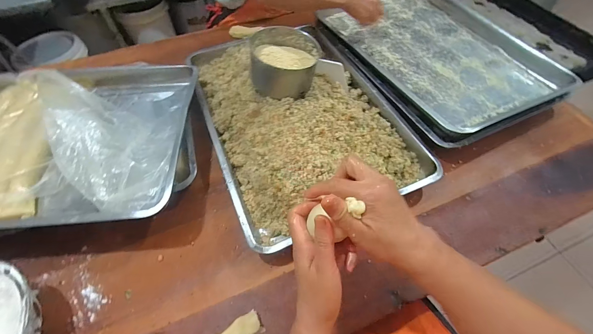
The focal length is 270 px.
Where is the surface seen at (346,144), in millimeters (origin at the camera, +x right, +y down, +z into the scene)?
(101, -46, 551)

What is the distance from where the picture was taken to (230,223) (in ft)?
1.686

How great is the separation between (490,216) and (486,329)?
304mm

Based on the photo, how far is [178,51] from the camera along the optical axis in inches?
34.43

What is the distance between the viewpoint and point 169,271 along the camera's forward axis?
1.592 feet

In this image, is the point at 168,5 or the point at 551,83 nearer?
the point at 551,83

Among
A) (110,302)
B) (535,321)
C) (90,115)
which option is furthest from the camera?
(90,115)

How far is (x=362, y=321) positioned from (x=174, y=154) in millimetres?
426

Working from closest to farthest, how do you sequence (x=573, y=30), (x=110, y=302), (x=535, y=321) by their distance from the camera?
(x=535, y=321) → (x=110, y=302) → (x=573, y=30)

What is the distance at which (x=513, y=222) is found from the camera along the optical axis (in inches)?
19.86

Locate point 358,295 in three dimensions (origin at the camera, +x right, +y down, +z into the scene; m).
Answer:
(0.100, 0.207, 0.439)

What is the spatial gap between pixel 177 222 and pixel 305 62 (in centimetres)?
41.9

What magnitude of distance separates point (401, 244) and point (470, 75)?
61.7 cm

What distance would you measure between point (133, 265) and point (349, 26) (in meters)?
0.823

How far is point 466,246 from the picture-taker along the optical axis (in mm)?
484

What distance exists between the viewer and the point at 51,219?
420mm

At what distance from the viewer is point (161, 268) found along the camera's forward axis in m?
0.486

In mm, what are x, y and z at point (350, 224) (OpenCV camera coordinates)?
(55, 59, 278)

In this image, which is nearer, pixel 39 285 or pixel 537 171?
pixel 39 285

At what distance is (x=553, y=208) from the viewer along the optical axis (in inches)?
20.42

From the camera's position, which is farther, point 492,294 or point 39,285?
point 39,285

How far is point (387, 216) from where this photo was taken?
0.903 feet

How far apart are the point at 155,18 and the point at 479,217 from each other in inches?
72.89
